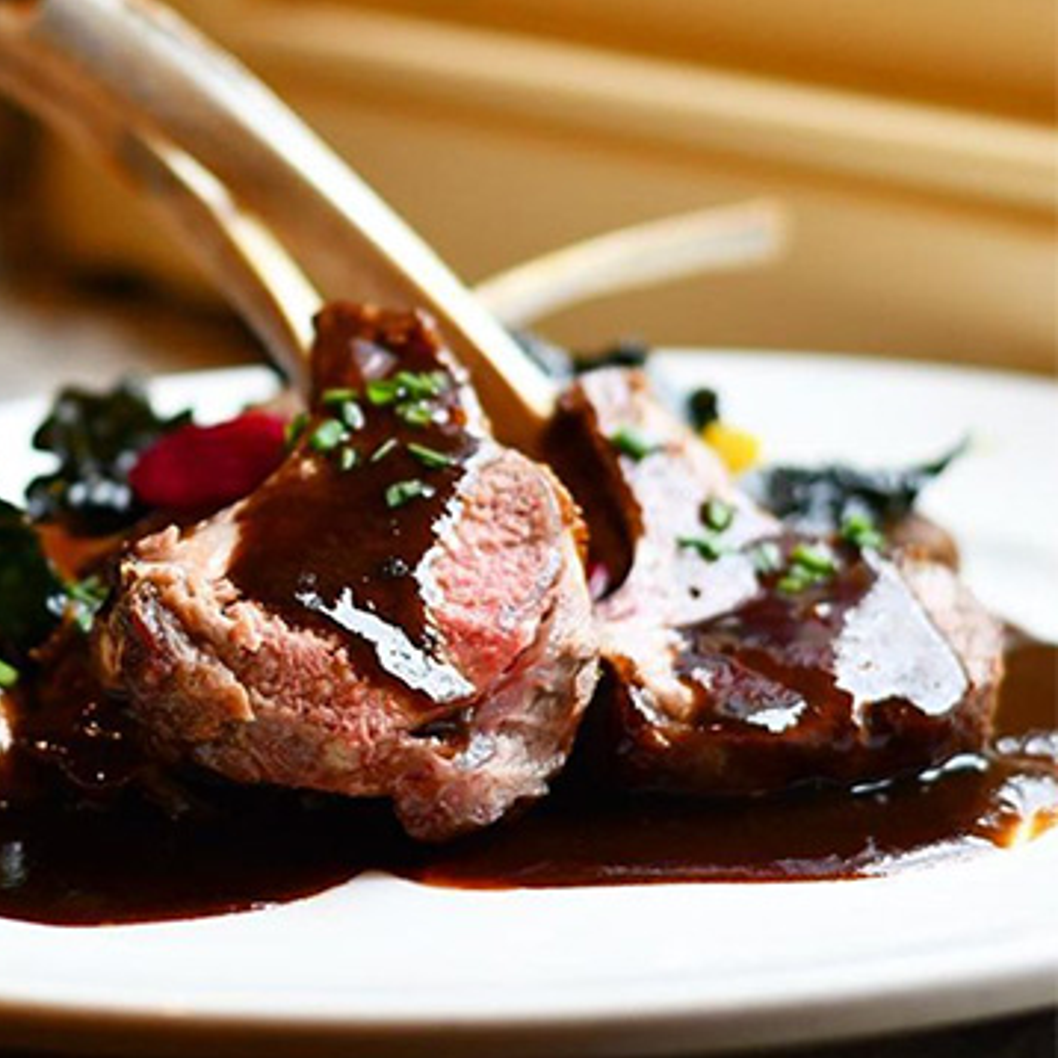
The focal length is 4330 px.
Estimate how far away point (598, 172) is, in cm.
85.8
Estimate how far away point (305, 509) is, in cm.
58.2
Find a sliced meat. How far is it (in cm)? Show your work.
Pixel: (370, 601)
Endpoints: (229, 772), (495, 447)
Size in pixels = √((495 - 229)² + (772 - 447)²) = 420 px
True size ≈ 5.5 cm
Distance = focal length · true size / size in pixels = 4330 · 5.5 / 420 = 56.7 cm
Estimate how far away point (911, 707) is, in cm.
58.4
